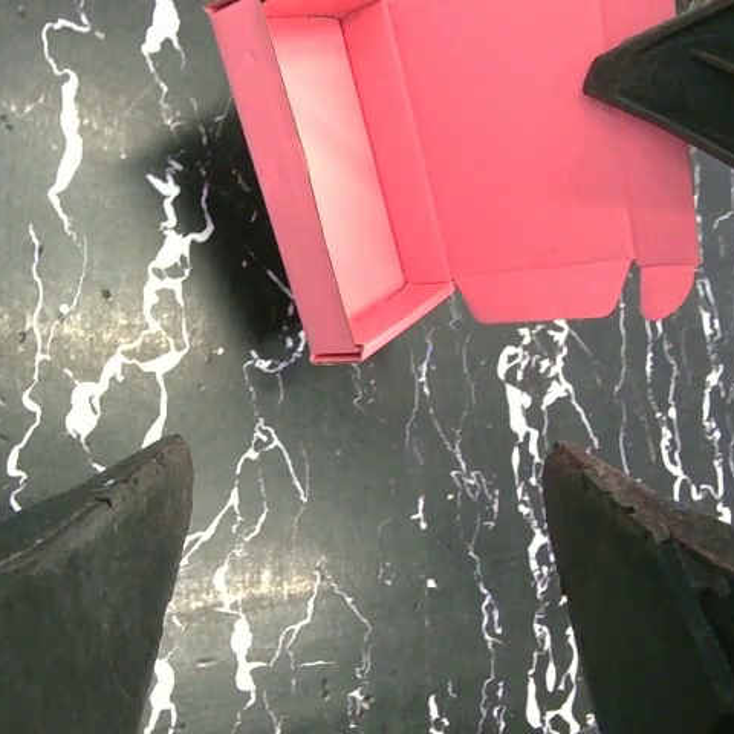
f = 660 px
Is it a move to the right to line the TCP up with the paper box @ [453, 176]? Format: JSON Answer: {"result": true}
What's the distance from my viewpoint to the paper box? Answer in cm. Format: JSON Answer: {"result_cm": 26.9}
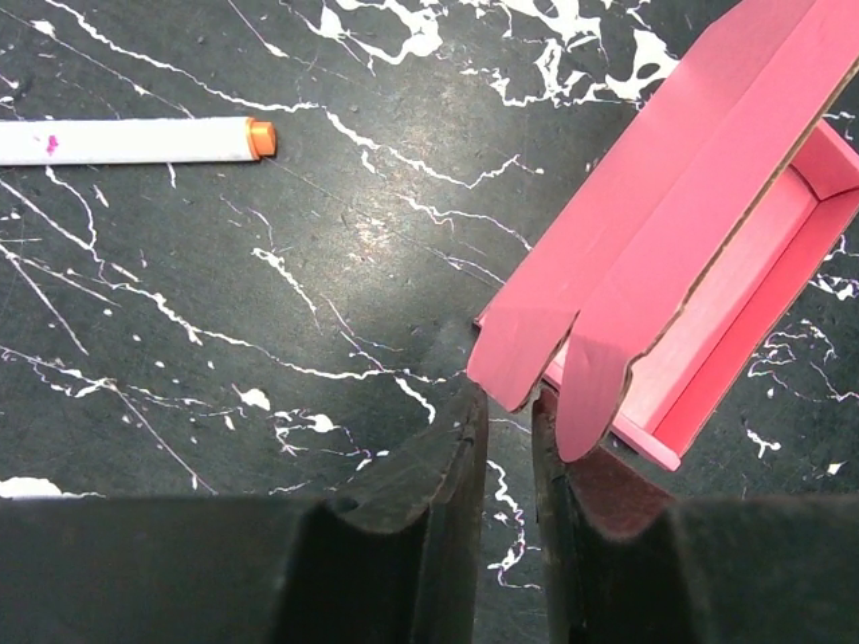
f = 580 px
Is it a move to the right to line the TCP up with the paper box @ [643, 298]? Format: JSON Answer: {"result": true}
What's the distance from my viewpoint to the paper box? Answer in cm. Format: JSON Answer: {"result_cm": 10.2}
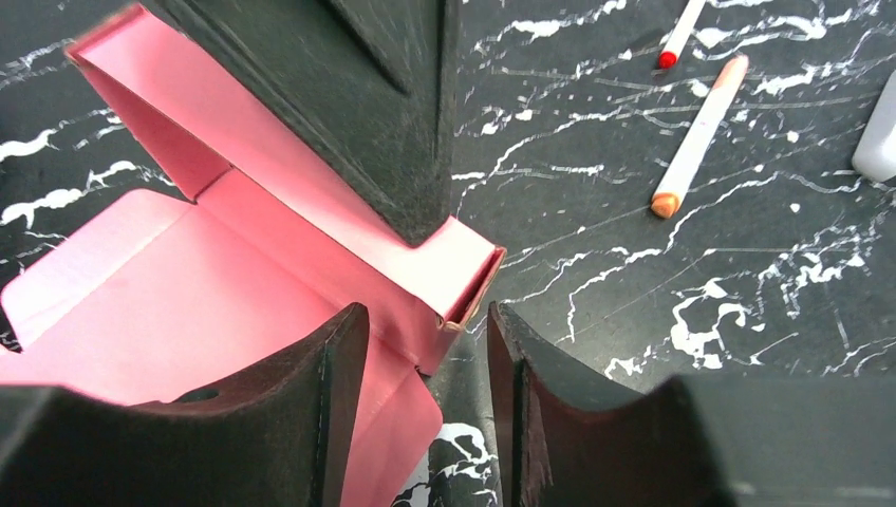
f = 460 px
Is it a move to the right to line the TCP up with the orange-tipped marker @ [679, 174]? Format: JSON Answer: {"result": true}
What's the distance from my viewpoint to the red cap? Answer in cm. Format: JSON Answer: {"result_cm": 25.8}
